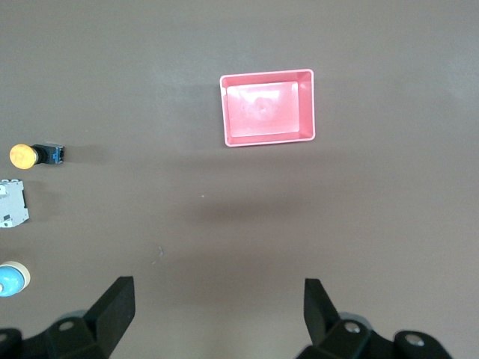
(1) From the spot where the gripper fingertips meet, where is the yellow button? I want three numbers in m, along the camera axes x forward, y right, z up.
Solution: (0.277, -0.323, 0.095)
